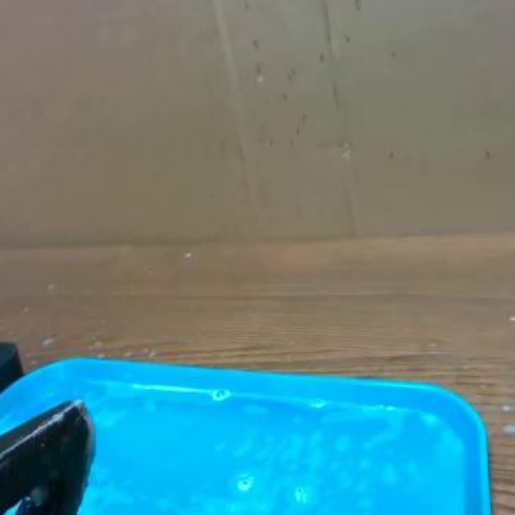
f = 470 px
### how do i move the hand so it points straight at the tray near (225, 441), left/right and up/down
No need to be exact. Tell me briefly.
6 cm left and 19 cm down, roughly.

### How far forward until the jaws are level with the tray near (225, 441)? No need to be exact. Tell me briefly.
About 18 cm along the axis.

